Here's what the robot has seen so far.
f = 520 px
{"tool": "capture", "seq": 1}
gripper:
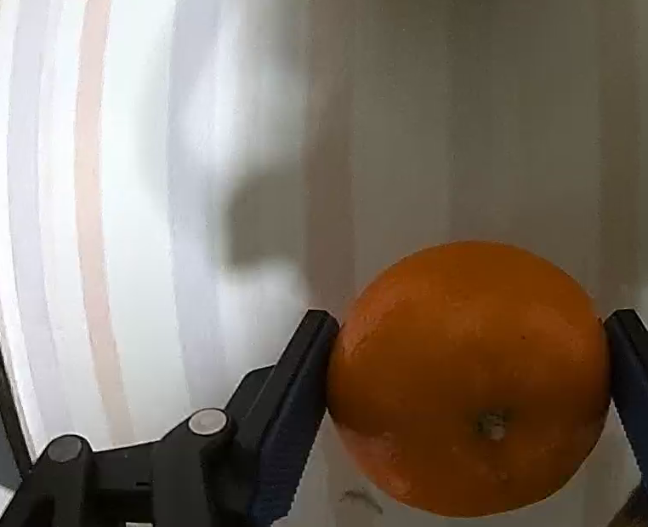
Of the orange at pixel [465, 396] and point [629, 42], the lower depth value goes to the orange at pixel [465, 396].
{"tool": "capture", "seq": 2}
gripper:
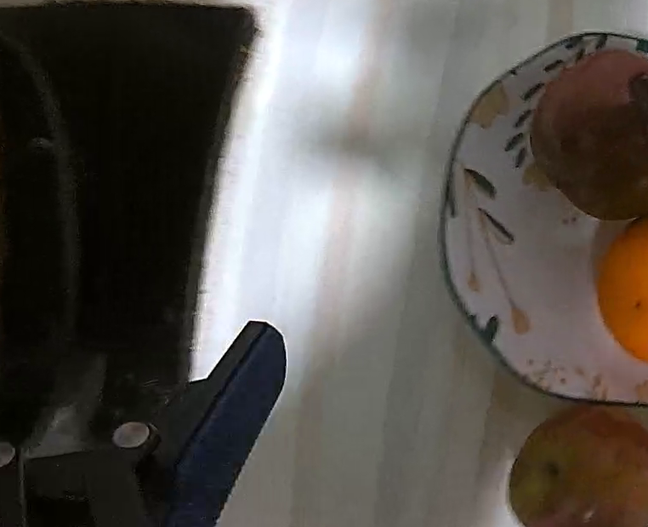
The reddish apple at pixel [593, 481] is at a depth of 16 cm.
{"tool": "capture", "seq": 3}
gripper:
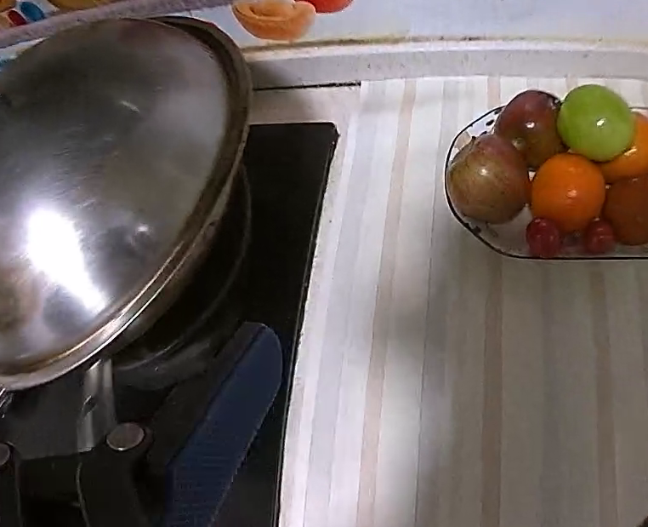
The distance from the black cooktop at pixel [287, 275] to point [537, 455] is 24 cm.
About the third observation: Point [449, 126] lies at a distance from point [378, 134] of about 7 cm.
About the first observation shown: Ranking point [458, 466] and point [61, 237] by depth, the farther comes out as point [61, 237].
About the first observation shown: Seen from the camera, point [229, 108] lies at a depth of 15 cm.
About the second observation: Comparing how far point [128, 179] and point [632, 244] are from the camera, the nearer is point [632, 244].
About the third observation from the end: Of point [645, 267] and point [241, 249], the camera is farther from point [241, 249].
